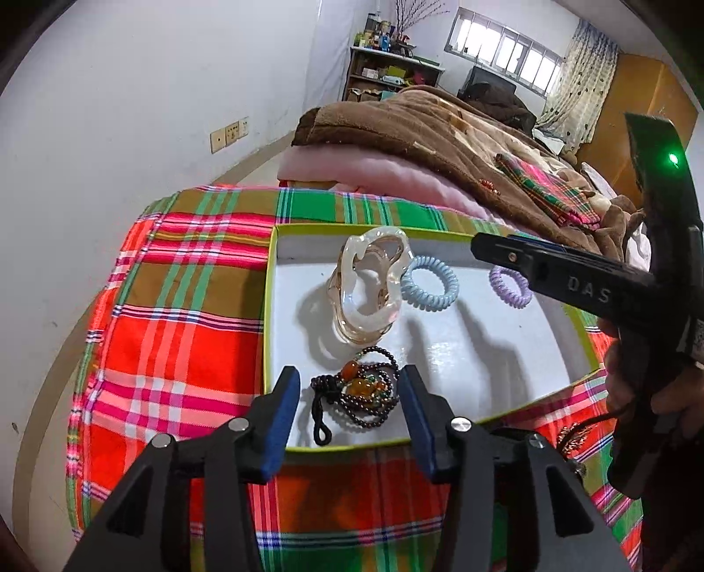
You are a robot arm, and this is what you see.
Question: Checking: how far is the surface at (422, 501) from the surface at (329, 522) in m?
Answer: roughly 0.055 m

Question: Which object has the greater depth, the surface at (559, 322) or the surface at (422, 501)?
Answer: The surface at (559, 322) is further.

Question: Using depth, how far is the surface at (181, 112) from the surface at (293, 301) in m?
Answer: The distance is about 0.902 m.

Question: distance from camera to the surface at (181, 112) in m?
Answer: That's 0.598 m.

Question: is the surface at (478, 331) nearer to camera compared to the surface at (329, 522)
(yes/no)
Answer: no

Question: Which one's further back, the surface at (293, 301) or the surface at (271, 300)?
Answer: It's the surface at (293, 301).

